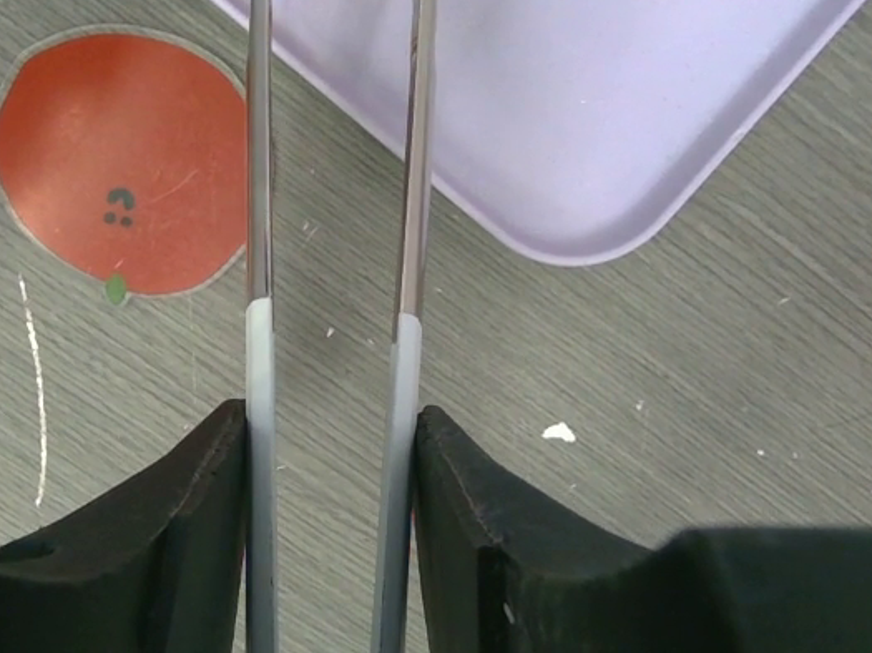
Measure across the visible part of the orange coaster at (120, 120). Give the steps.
Actual span ≈ 7.3 cm
Edges: (119, 35), (119, 274)
Span in pixels = 274 - 35 = 239 px
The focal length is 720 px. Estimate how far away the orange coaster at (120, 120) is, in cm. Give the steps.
Distance = focal length · actual span / span in pixels = 720 · 7.3 / 239 = 22.0 cm
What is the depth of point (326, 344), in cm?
23.3
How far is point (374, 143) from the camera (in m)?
0.220
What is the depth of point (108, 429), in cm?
24.1
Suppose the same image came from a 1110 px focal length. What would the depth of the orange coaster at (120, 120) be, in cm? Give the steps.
Distance = focal length · actual span / span in pixels = 1110 · 7.3 / 239 = 33.9 cm
